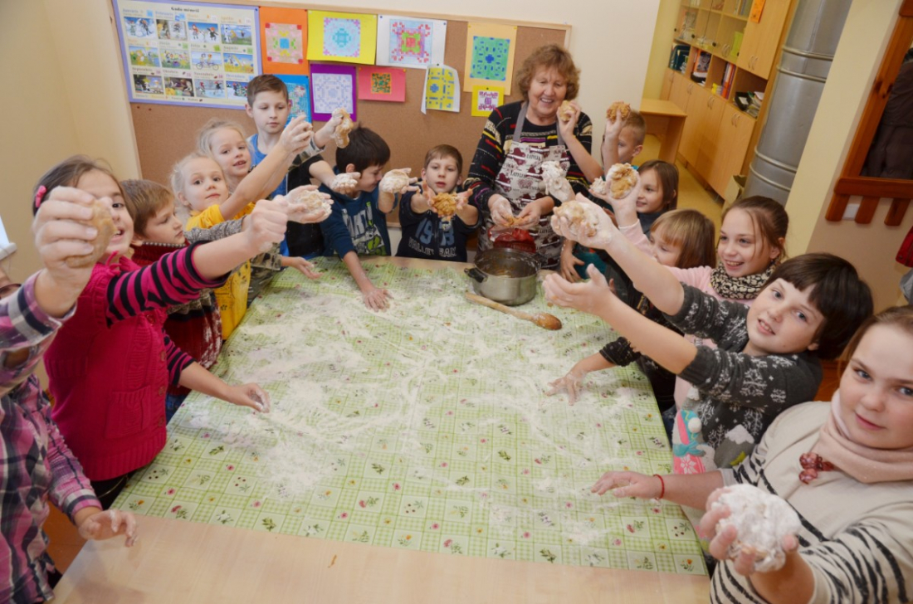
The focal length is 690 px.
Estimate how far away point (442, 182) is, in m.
2.509
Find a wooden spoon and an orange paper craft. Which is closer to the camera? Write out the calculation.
Wooden spoon: pixel (519, 314), depth ~ 210.2 cm
Orange paper craft: pixel (284, 41), depth ~ 298.5 cm
Comparison: 210.2 < 298.5
Closer: wooden spoon
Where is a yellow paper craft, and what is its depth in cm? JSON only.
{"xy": [490, 56], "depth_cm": 299.1}
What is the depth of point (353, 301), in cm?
212.7
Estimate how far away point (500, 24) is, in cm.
292.7
